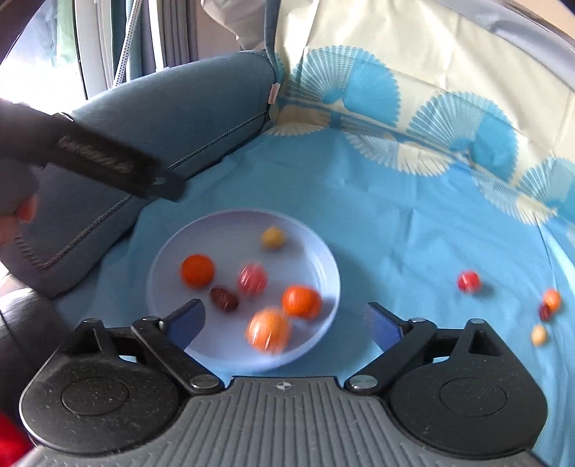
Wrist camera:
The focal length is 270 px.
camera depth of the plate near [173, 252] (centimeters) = 28.3
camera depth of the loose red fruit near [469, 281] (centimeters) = 27.9
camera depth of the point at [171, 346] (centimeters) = 7.2
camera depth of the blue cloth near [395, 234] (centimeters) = 35.7
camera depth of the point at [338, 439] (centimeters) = 4.0
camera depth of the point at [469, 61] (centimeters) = 36.0
